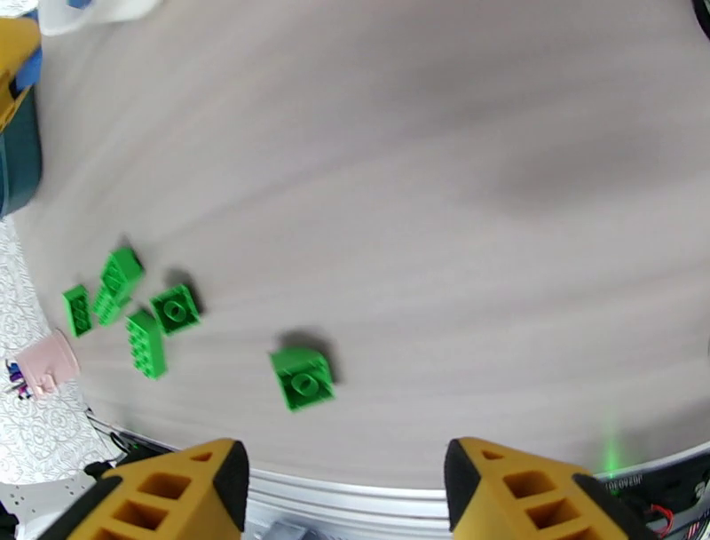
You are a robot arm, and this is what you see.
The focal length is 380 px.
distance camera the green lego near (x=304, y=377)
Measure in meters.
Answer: roughly 0.227 meters
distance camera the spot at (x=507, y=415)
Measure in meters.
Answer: roughly 0.195 meters
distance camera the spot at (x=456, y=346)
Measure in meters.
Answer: roughly 0.193 meters
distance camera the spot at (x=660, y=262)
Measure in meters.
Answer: roughly 0.130 meters
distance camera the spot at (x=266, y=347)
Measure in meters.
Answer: roughly 0.254 meters
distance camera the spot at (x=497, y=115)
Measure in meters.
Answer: roughly 0.143 meters
